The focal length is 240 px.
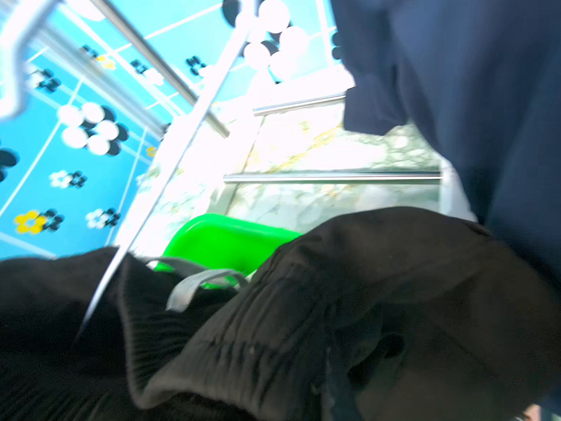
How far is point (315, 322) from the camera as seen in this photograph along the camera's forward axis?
0.089 meters

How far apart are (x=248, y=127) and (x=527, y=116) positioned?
0.477 meters

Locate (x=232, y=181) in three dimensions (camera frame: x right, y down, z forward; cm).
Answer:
(-9.1, -5.2, 47.4)

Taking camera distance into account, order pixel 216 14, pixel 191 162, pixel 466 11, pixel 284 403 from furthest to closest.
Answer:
pixel 191 162 → pixel 216 14 → pixel 466 11 → pixel 284 403

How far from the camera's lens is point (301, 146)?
45.9 centimetres

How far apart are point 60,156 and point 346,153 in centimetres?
67.4

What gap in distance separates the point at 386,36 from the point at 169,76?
1.040 ft

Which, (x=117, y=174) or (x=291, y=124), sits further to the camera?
(x=117, y=174)

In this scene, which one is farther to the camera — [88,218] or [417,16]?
[88,218]

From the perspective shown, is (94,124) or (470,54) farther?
(94,124)

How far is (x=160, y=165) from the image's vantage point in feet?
2.278

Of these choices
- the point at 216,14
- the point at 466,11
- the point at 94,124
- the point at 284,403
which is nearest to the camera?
the point at 284,403

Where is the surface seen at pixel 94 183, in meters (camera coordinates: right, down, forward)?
(-0.486, -0.068, 0.673)

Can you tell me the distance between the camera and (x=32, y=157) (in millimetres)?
578

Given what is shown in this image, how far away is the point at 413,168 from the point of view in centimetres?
33.1

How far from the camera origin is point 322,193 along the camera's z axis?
1.281 feet

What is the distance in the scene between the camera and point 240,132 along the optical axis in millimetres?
507

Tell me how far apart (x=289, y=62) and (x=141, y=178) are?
55.2 cm

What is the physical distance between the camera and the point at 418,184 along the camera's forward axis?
12.16 inches

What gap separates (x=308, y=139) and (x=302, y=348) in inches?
16.50

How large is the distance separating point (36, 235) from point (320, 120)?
664 millimetres

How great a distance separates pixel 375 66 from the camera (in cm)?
31.1

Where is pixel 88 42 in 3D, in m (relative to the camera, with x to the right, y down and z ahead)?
(-0.461, -0.379, 0.611)
